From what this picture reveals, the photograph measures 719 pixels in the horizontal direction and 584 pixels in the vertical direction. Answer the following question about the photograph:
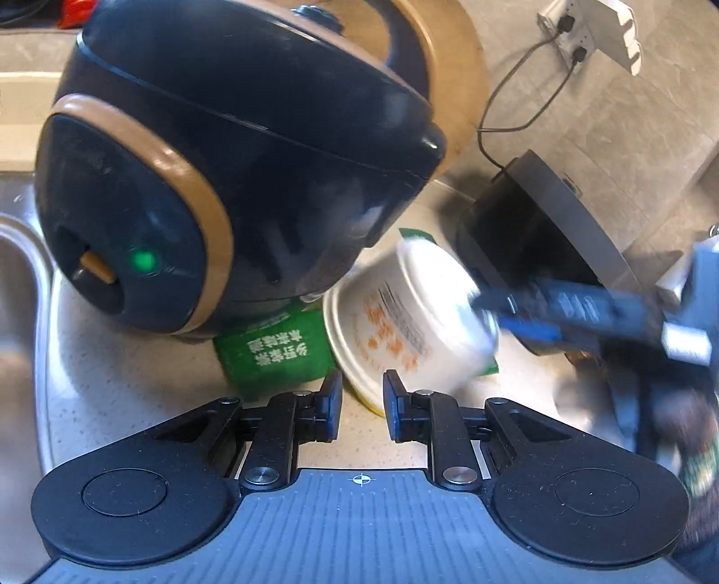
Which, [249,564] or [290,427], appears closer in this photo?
[249,564]

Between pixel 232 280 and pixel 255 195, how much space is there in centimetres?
3.8

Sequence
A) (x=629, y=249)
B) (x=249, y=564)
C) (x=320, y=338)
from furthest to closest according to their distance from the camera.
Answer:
(x=629, y=249) > (x=320, y=338) > (x=249, y=564)

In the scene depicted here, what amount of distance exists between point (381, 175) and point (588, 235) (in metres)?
0.425

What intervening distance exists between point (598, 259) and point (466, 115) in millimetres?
280

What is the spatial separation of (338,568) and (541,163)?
57.6 cm

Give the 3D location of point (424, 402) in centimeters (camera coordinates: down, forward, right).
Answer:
(3.4, 10.4, 2.0)

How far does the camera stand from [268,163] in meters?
0.102

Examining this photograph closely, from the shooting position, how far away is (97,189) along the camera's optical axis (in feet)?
0.285

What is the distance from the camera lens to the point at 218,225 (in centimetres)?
10.6

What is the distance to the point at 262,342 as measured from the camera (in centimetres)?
21.1

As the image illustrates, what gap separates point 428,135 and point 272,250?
93 mm

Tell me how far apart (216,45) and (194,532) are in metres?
0.122

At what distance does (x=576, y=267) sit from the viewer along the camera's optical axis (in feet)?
1.409

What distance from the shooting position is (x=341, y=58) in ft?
0.291

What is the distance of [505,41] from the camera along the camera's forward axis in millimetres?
396

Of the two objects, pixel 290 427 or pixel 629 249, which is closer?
pixel 290 427

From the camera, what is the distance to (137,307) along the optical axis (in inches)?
4.95

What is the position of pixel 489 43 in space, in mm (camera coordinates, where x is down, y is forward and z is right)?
(-399, 394, 201)

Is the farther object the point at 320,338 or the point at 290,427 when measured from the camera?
the point at 320,338

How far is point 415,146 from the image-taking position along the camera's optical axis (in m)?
0.144

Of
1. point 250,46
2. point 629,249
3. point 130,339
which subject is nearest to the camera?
point 250,46

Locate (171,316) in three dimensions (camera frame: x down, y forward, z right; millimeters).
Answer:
(9, 129, -82)
